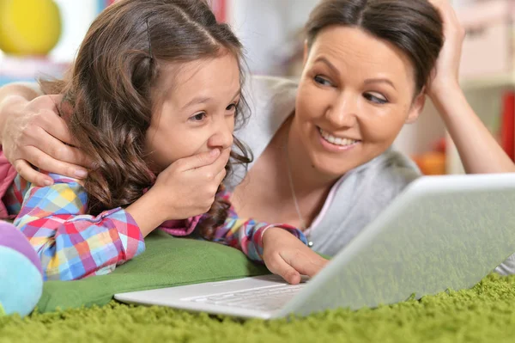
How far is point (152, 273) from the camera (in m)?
1.149
